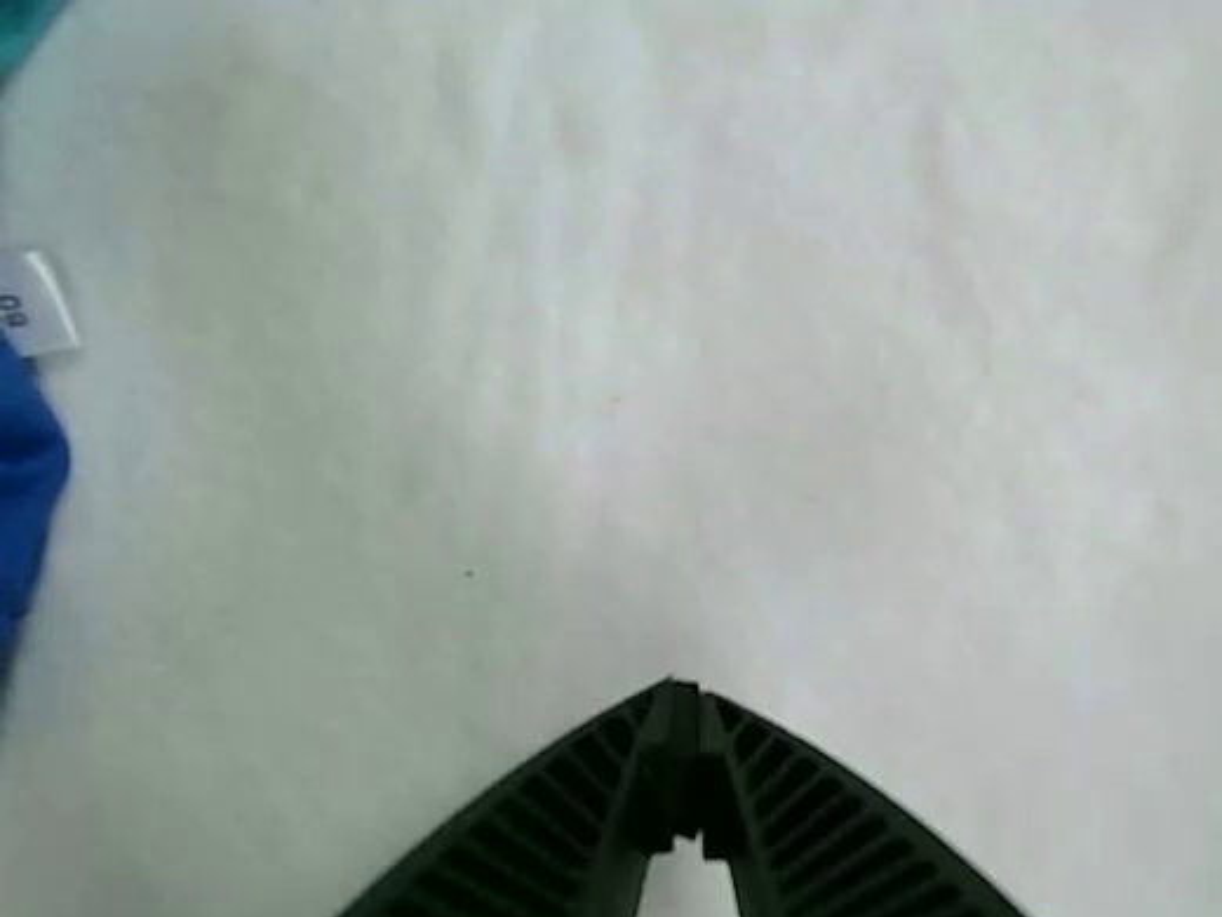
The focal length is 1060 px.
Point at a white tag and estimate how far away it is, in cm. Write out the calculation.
Position in the image: (38, 328)
Opposite edges: (39, 252), (39, 356)
Size in pixels = 356 − 252 = 104 px
Actual size ≈ 1.4 cm
Distance = focal length × actual size ÷ size in pixels = 1060 × 1.4 ÷ 104 = 14.3 cm
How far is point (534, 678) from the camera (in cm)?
14.1
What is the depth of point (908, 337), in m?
0.135
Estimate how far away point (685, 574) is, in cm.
13.9
